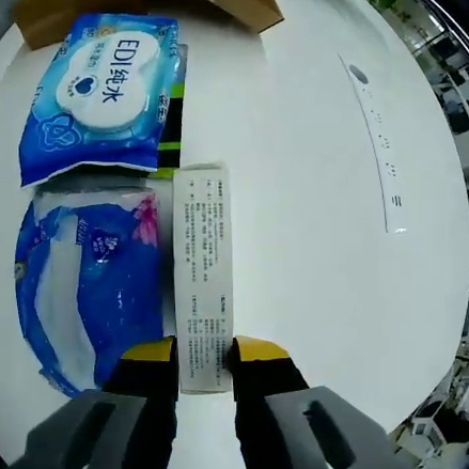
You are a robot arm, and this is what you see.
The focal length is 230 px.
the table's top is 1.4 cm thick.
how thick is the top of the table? the table's top is 1.4 cm thick.
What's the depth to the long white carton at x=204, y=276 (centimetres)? 10.2
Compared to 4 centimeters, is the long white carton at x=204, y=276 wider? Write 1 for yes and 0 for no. 0
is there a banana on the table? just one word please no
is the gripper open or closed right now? it's partly open, with its fingers on either side of the long white box.
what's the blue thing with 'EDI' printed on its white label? a pack of wipes
